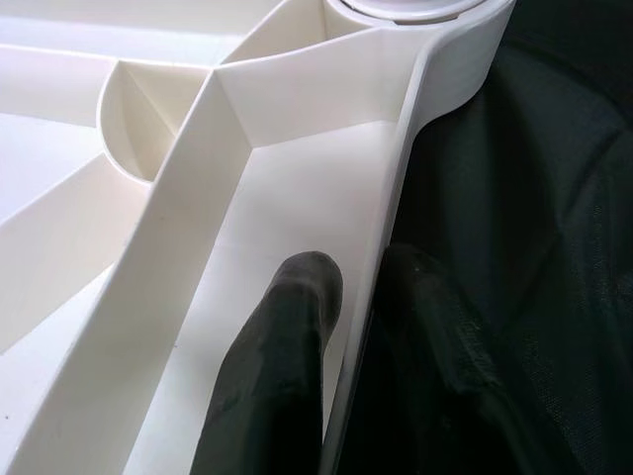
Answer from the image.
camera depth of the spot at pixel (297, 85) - 13.6 centimeters.
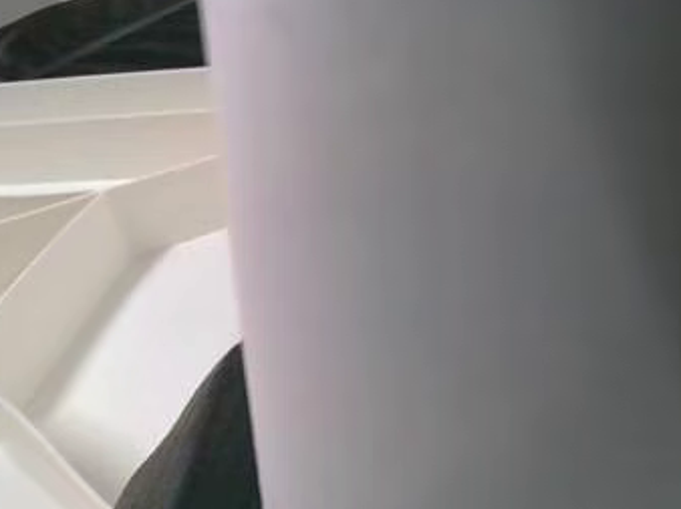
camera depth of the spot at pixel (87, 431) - 24.4 centimeters.
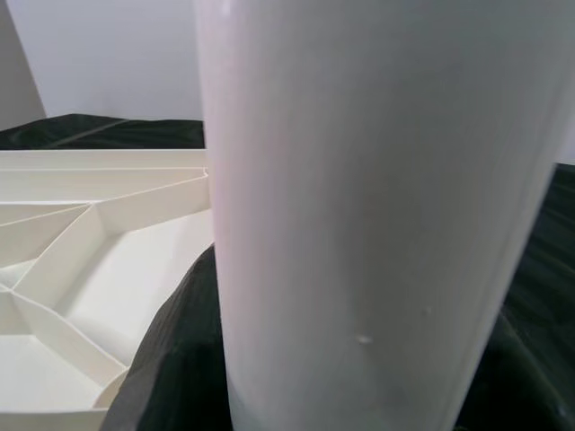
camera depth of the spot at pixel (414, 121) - 4.4 centimeters.
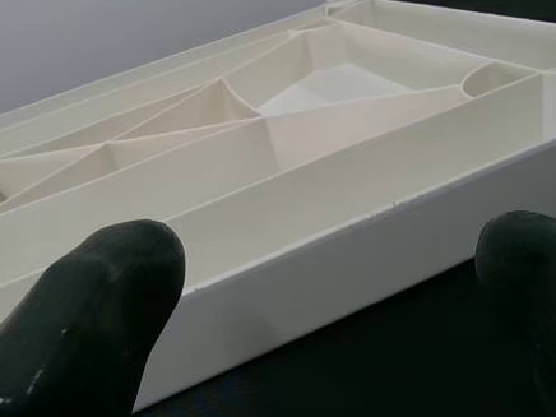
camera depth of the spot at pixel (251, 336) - 16.0 centimeters.
